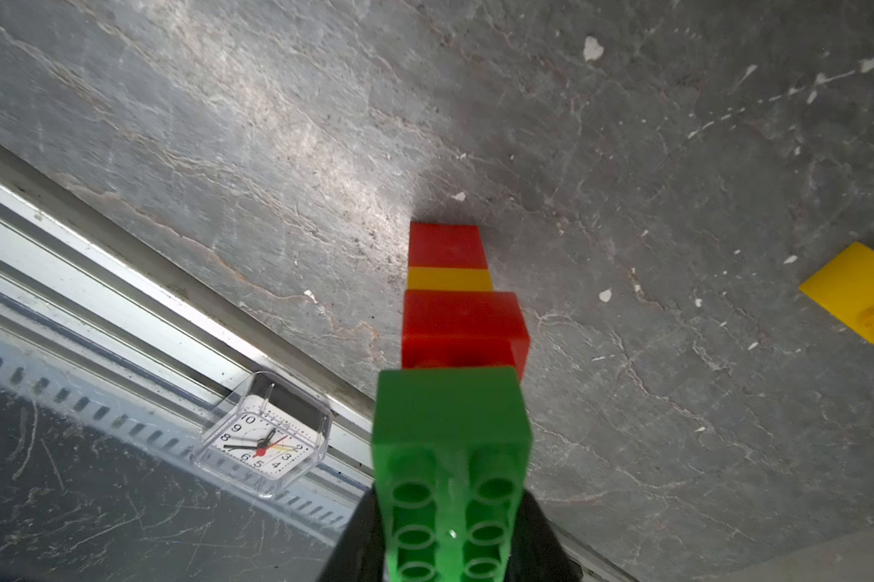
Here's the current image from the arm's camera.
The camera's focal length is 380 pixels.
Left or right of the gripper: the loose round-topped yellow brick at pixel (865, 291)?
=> right
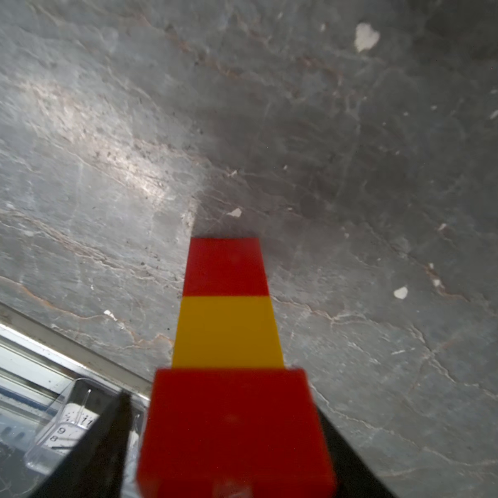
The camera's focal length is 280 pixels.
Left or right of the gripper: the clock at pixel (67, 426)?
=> left
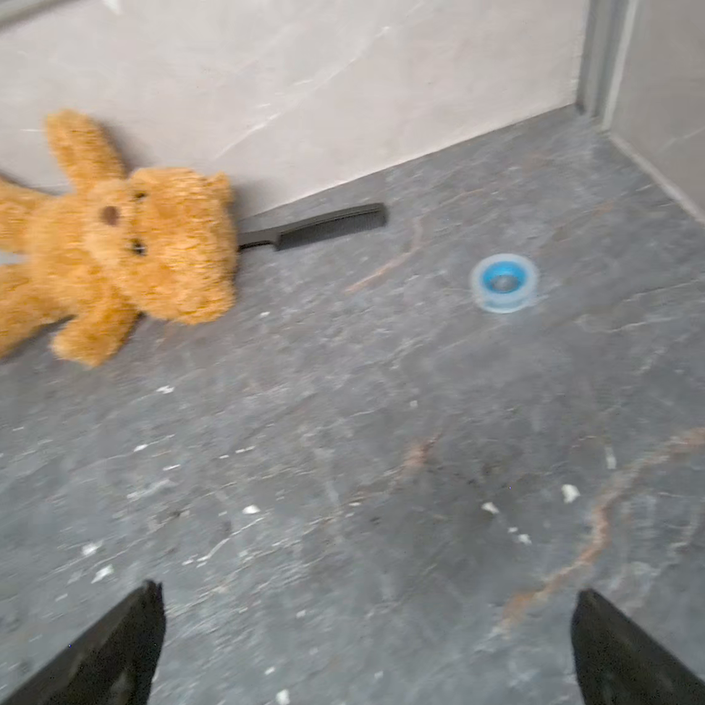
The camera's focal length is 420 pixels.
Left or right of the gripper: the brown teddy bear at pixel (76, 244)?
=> left
